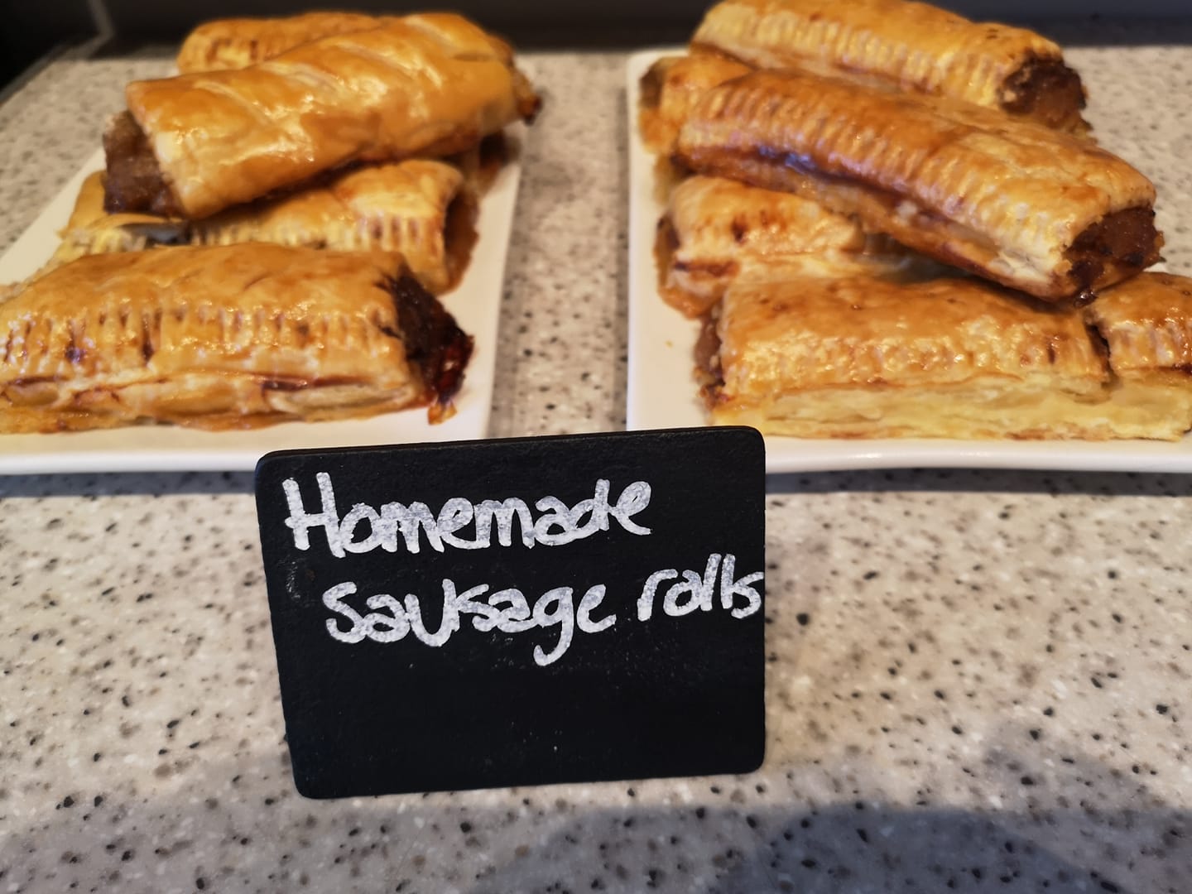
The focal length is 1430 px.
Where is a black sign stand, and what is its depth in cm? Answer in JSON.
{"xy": [503, 646], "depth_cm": 31.1}
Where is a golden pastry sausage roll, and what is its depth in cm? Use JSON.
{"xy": [934, 178], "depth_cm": 40.1}
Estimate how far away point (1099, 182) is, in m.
0.385
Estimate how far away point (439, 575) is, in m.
0.307
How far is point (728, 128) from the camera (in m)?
0.450
